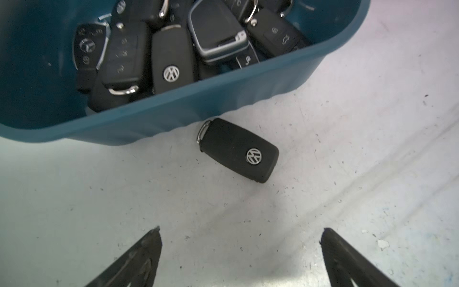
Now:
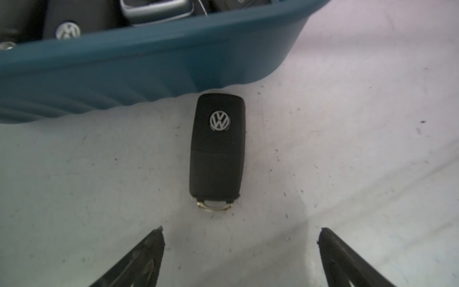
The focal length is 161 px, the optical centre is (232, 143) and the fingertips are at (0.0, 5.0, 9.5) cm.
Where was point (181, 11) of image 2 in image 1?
[241, 46]
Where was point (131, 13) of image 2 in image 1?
[206, 54]
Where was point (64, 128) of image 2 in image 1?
[155, 143]
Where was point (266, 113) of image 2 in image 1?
[303, 108]
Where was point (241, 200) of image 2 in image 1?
[297, 175]
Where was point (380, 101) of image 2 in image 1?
[389, 85]
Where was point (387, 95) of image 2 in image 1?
[394, 80]
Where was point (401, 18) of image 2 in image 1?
[391, 21]
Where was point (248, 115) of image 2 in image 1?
[289, 112]
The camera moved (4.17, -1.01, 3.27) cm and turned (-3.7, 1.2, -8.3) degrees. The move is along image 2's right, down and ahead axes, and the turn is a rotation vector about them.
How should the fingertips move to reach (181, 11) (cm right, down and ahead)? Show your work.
Same point in image 1: (241, 46)
Lens distortion: small
With the camera's turn undone = (241, 46) rotated by (3.7, -1.2, 8.3) degrees = (253, 34)
Parallax in x = 253 - 181 = 72 px
Pixels from centre = 253 - 232 = 21 px
Depth = (focal length * move right - pixels from centre * move ahead) / parallax = (161 * 4.17 - 21 * 3.27) / 72 = (671.37 - 68.67) / 72 = 602.7 / 72 = 8.4 cm
Right of the camera ≈ -2.7 cm
Down from the camera ≈ -6.4 cm
From the fingertips = (right, down, depth) - fingertips = (-2.7, -6.4, 8.4) - (0.0, 5.0, 9.5) = (-2.7, -11.4, -1.1) cm
If I closed now, would that point be between the fingertips? no
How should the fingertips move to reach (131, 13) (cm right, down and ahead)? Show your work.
Same point in image 1: (206, 54)
Lens distortion: small
With the camera's turn undone = (206, 54) rotated by (3.7, -1.2, 8.3) degrees = (216, 36)
Parallax in x = 216 - 131 = 85 px
Pixels from centre = 216 - 232 = -16 px
Depth = (focal length * move right - pixels from centre * move ahead) / parallax = (161 * 4.17 - (-16) * 3.27) / 85 = (671.37 - (-52.32)) / 85 = 723.69 / 85 = 8.5 cm
Right of the camera ≈ -5.4 cm
Down from the camera ≈ -6.4 cm
From the fingertips = (right, down, depth) - fingertips = (-5.4, -6.4, 8.5) - (0.0, 5.0, 9.5) = (-5.4, -11.4, -1.0) cm
If I closed now, would that point be between the fingertips? no
